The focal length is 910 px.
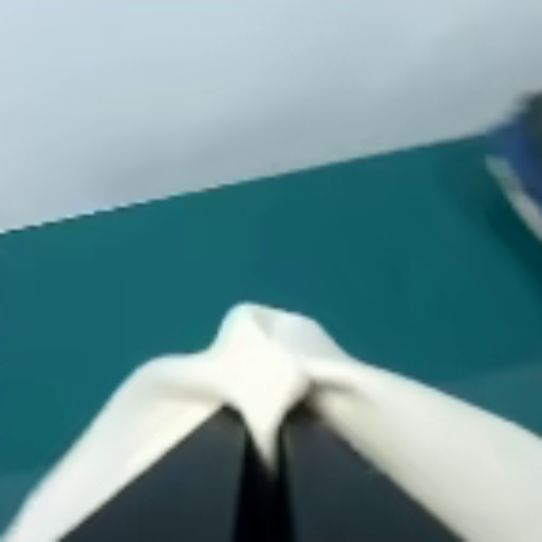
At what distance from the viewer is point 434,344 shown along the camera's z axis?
2.688ft

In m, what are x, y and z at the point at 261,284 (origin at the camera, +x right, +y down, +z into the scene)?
(-0.009, 0.013, 0.899)

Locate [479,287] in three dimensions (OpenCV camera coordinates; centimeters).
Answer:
(19.9, 1.6, 85.9)

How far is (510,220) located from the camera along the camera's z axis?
91.2cm

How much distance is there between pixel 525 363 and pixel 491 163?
25.5 centimetres

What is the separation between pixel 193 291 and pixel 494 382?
1.007 ft

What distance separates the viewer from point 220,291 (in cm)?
89.9

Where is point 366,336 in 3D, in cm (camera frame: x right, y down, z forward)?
(8.8, 6.1, 83.4)

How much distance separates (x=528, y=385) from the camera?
2.533 ft

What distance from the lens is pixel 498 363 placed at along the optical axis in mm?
793

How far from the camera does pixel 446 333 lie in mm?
827

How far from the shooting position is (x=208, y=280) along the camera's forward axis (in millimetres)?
913

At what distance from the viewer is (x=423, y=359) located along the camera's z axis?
2.650 feet

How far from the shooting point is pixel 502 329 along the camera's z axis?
81.9cm
